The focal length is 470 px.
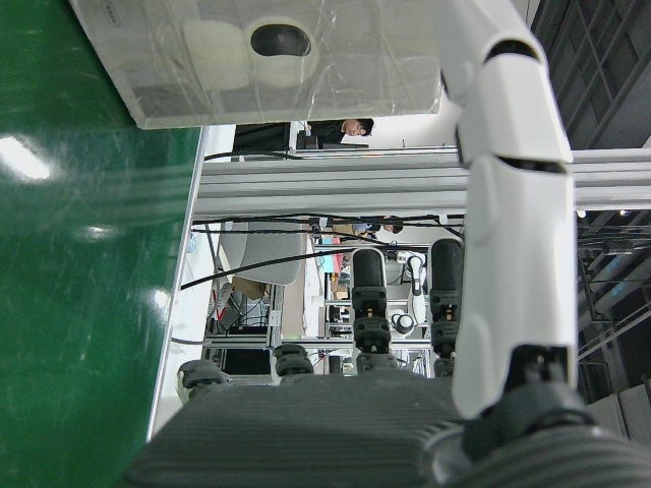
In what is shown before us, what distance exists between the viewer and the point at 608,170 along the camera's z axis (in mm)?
499

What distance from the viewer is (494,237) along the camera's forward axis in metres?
0.074

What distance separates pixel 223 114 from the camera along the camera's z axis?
0.263 meters

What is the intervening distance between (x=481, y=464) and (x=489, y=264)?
0.030m

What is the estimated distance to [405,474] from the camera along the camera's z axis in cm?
7.7

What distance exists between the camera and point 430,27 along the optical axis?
0.706 feet

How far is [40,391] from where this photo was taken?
182 mm

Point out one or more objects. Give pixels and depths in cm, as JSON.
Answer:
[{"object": "box", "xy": [254, 56], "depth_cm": 23.0}]

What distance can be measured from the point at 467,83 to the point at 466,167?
0.052 feet

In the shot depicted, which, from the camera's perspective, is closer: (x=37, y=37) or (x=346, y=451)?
(x=346, y=451)

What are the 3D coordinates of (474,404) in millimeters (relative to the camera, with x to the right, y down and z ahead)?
(23, 25, 74)

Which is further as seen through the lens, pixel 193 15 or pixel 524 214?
pixel 193 15

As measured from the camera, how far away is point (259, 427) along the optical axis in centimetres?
9.0

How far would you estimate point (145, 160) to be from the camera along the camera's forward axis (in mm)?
278

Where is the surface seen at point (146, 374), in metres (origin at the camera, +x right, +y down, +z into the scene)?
(-0.106, 0.075, 0.279)

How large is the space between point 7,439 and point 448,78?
18.5cm

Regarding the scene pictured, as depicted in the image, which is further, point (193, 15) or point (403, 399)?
point (193, 15)

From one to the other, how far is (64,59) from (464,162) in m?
0.189
